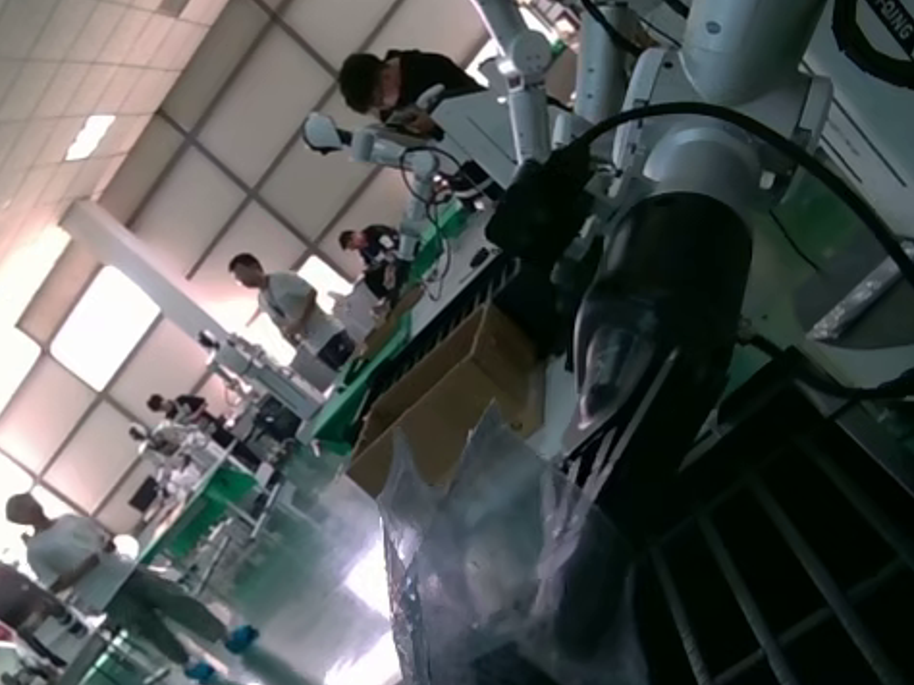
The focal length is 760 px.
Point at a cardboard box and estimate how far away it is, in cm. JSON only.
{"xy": [486, 363], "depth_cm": 116.4}
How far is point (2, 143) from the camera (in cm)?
562.6
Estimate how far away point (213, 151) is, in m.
7.283
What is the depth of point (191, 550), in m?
6.809
